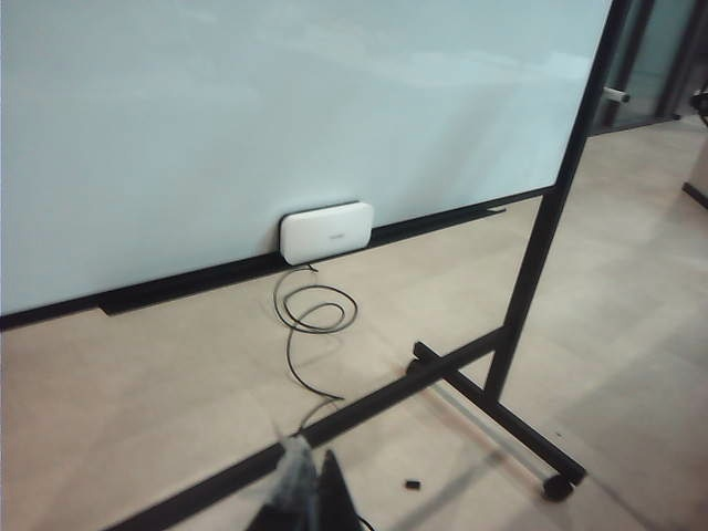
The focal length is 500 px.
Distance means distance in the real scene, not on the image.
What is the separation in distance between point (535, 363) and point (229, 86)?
135.4 cm

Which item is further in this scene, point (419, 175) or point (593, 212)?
point (593, 212)

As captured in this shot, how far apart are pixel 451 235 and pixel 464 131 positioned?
1662 mm

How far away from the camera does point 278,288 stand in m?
1.808

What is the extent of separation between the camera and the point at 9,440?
1144 millimetres

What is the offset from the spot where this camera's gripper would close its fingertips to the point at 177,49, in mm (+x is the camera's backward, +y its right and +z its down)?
(-343, -152, -227)

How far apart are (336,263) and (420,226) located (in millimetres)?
1287

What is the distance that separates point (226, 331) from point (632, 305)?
58.67 inches

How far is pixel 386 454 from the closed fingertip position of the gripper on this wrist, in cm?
118.7

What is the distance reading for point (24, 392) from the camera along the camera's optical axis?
127.6 cm

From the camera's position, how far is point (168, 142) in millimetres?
470

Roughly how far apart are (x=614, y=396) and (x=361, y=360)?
740 millimetres

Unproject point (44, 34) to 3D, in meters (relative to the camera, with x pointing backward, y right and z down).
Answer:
(-0.375, -0.238, -0.174)

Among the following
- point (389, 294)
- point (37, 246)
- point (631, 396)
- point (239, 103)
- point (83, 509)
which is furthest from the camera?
point (389, 294)

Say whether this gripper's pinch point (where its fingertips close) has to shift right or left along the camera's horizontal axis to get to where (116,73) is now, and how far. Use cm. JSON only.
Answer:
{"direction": "left", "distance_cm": 19.5}

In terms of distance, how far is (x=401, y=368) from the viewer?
1485mm

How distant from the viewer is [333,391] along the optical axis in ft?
4.516

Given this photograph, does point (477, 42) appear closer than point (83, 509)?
Yes

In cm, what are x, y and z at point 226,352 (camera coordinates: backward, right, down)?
(-147.6, -40.3, 25.1)

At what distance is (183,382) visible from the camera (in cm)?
135.9

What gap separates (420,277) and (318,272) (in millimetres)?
408

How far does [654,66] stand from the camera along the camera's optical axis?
4457 millimetres

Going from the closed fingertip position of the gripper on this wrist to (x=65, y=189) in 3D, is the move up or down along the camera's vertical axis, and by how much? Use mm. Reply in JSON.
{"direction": "up", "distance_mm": 104}

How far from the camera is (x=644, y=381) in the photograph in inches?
60.37

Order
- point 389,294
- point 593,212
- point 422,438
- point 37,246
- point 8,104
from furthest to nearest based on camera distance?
point 593,212 > point 389,294 > point 422,438 > point 37,246 > point 8,104

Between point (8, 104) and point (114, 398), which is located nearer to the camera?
point (8, 104)

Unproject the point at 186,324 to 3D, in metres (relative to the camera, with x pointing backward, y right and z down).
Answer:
(-1.575, -0.554, 0.181)
